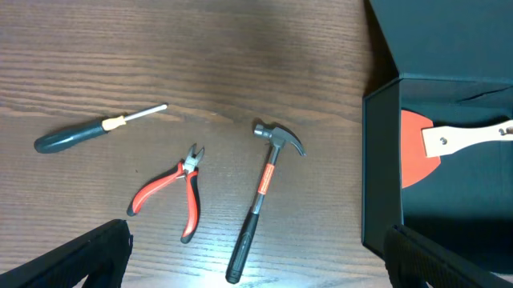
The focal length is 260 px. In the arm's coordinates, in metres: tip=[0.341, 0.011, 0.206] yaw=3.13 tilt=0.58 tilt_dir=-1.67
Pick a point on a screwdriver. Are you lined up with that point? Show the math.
Screwdriver: pixel (58, 141)
Where the gripper would land: (246, 194)
Offset right in the image: about -0.211 m
Offset up in the image: about 0.059 m
Image right, in the arm's axes = (cos(yaw), sin(yaw)) = (cos(3.13), sin(3.13)) = (-1.000, 0.012)
Image up, in the arm's axes = (-sin(yaw), cos(yaw)) = (-0.012, -1.000)
Move = offset right * image right + offset up * image up = -0.211 * (-1.000, 0.012) + 0.059 * (-0.012, -1.000) = (0.210, -0.062) m
Target = tip + move = (0.341, 0.011) + (0.210, -0.062) = (0.551, -0.051) m
Distance to move = sqrt(0.210^2 + (-0.062)^2) = 0.219 m
Lined up (within 0.02 m)? 0.219 >= 0.02, so no
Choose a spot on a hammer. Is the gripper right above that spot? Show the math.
Hammer: pixel (278, 136)
Where the gripper would land: (246, 194)
Offset right in the image: about 0.037 m
Offset up in the image: about 0.068 m
Image right, in the arm's axes = (cos(yaw), sin(yaw)) = (cos(3.13), sin(3.13)) = (-1.000, 0.012)
Image up, in the arm's axes = (-sin(yaw), cos(yaw)) = (-0.012, -1.000)
Move = offset right * image right + offset up * image up = 0.037 * (-1.000, 0.012) + 0.068 * (-0.012, -1.000) = (-0.038, -0.068) m
Target = tip + move = (0.341, 0.011) + (-0.038, -0.068) = (0.303, -0.057) m
Distance to move = sqrt((-0.038)^2 + (-0.068)^2) = 0.078 m
Lined up (within 0.02 m)? 0.078 >= 0.02, so no
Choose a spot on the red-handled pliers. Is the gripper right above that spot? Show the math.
Red-handled pliers: pixel (184, 169)
Where the gripper would land: (246, 194)
Offset right in the image: about -0.071 m
Offset up in the image: about 0.029 m
Image right, in the arm's axes = (cos(yaw), sin(yaw)) = (cos(3.13), sin(3.13)) = (-1.000, 0.012)
Image up, in the arm's axes = (-sin(yaw), cos(yaw)) = (-0.012, -1.000)
Move = offset right * image right + offset up * image up = -0.071 * (-1.000, 0.012) + 0.029 * (-0.012, -1.000) = (0.071, -0.030) m
Target = tip + move = (0.341, 0.011) + (0.071, -0.030) = (0.412, -0.019) m
Distance to move = sqrt(0.071^2 + (-0.030)^2) = 0.077 m
Lined up (within 0.02 m)? 0.077 >= 0.02, so no
